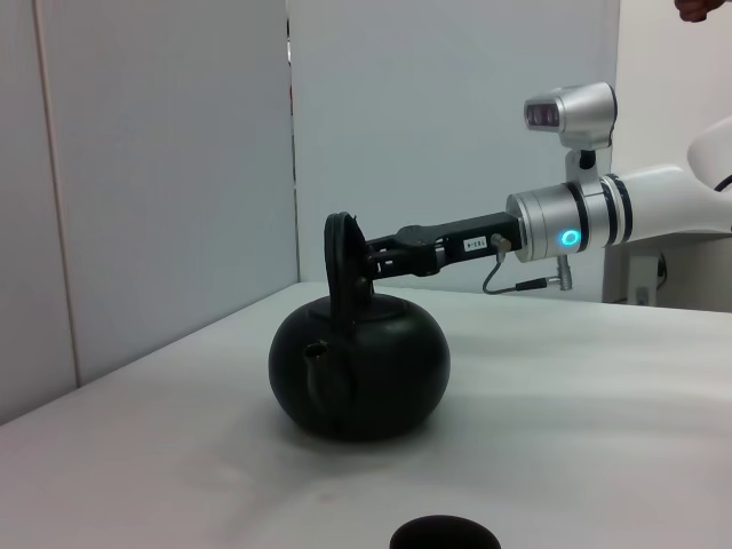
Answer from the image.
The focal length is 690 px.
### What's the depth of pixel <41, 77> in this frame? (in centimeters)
54.8 centimeters

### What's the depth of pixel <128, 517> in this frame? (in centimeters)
40.6 centimeters

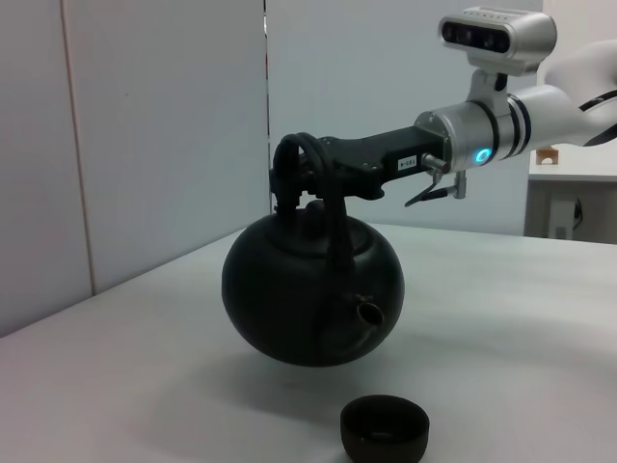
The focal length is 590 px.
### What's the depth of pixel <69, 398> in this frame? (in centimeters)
42.7 centimeters

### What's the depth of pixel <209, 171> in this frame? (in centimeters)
80.5 centimeters

